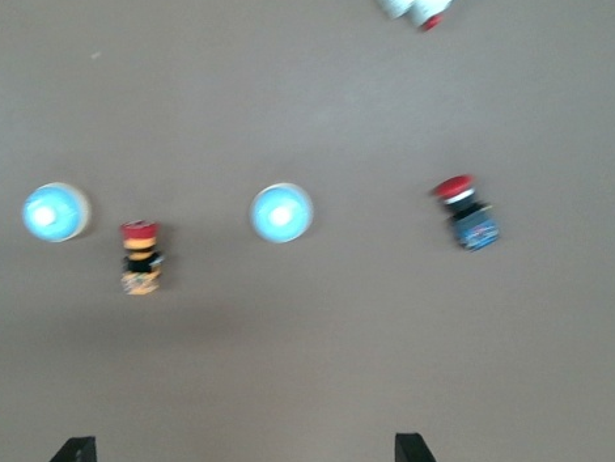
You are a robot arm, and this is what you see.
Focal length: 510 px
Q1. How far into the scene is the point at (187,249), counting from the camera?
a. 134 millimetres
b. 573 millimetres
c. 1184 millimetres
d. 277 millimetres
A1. b

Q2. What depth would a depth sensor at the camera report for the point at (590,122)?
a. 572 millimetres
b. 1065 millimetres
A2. a

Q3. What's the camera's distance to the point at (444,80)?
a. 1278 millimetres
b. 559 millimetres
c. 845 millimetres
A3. b

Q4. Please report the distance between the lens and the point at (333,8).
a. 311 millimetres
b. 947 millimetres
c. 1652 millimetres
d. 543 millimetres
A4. d

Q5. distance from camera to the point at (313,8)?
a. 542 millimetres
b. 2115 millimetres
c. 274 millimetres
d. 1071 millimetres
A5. a

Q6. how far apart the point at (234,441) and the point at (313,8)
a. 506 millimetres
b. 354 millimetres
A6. a

